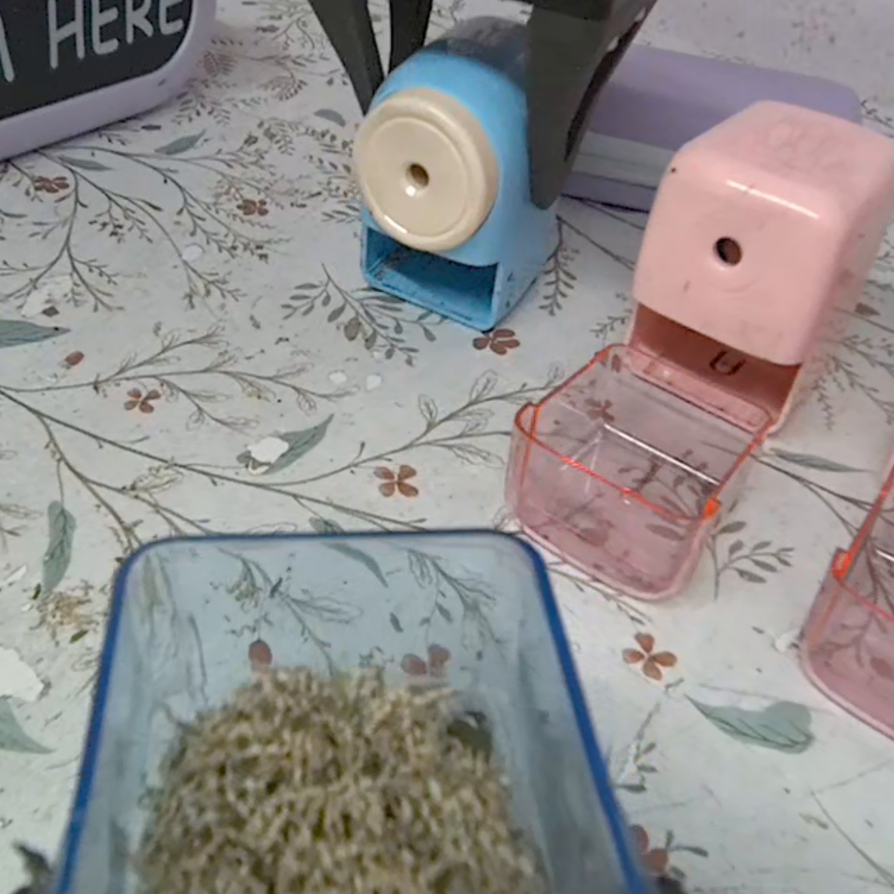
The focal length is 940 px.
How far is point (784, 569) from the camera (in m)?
0.258
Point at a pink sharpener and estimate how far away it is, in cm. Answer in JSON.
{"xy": [773, 206], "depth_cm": 25.3}
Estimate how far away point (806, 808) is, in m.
0.206
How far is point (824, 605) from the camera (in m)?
0.225
